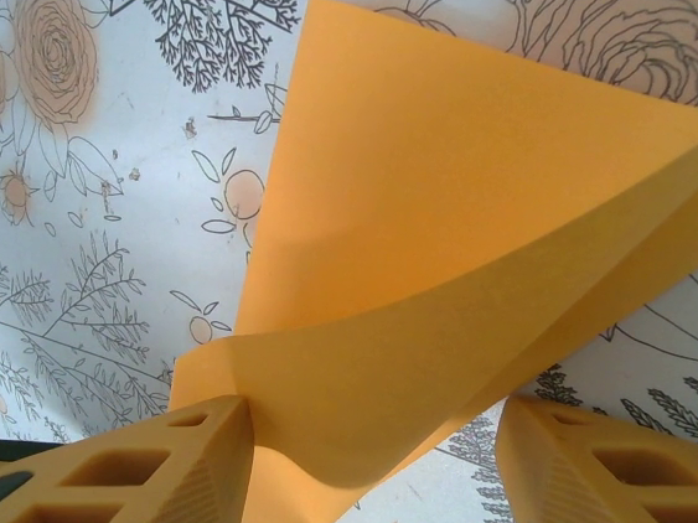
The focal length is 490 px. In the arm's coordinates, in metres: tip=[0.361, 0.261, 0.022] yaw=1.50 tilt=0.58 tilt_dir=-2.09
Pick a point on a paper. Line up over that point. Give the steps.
Paper: pixel (381, 360)
Spot straight below the gripper: (381, 418)
Gap right in the picture ≈ 0.001 m
Gap up in the picture ≈ 0.013 m
Picture right, in the arm's axes = (cos(yaw), sin(yaw)) = (cos(1.50), sin(1.50)) = (0.071, 0.997)
Picture up, in the arm's axes = (-sin(yaw), cos(yaw)) = (-0.997, 0.071)
Move = gap right * picture right + gap up * picture up = 0.001 * (0.071, 0.997) + 0.013 * (-0.997, 0.071) = (-0.013, 0.002) m
Target = tip + move = (0.361, 0.261) + (-0.013, 0.002) = (0.348, 0.263) m
Length of the move = sqrt((-0.013)^2 + 0.002^2) = 0.013 m
Already lined up (within 0.02 m)? 0.013 < 0.02, so yes
